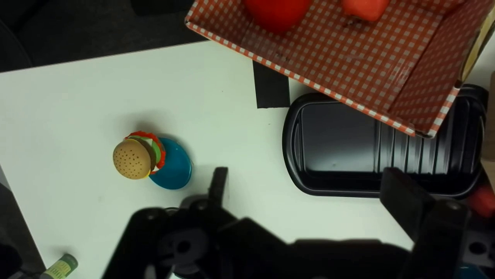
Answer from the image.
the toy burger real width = 0.08 m
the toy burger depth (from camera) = 0.44 m
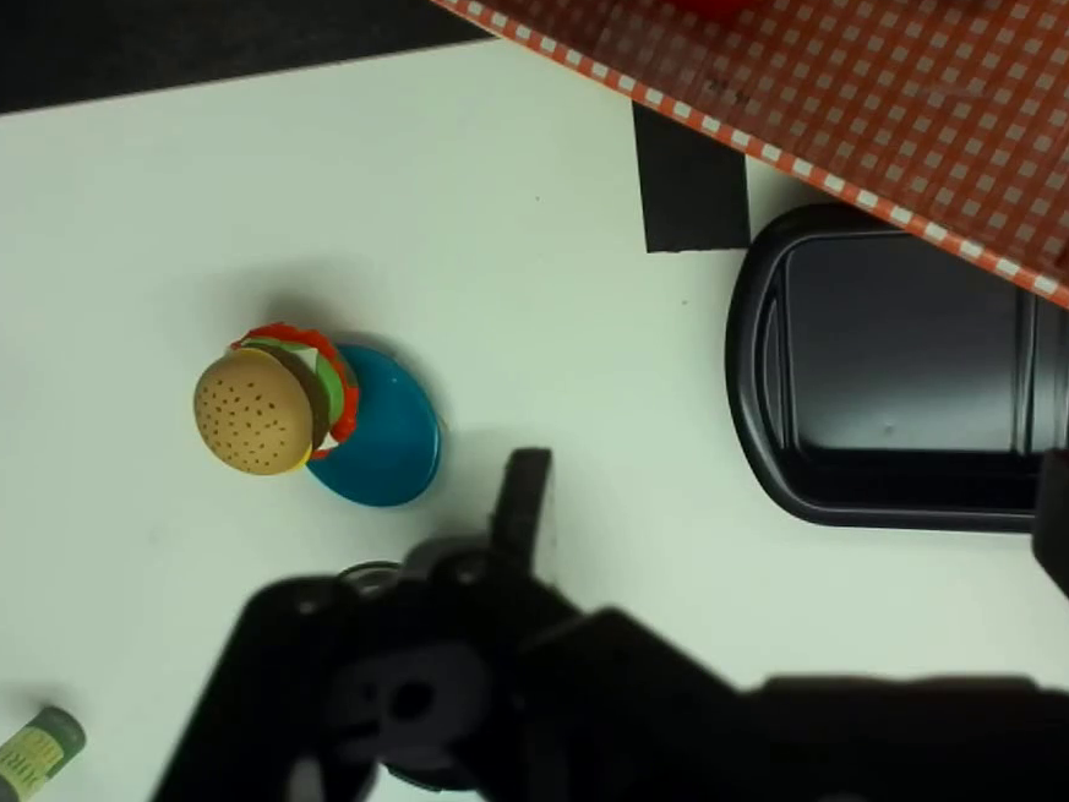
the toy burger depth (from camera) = 0.44 m
